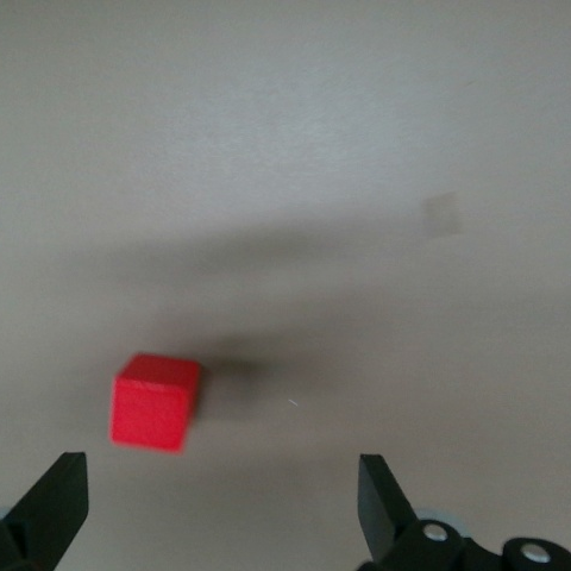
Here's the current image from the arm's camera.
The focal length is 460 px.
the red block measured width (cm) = 5.4
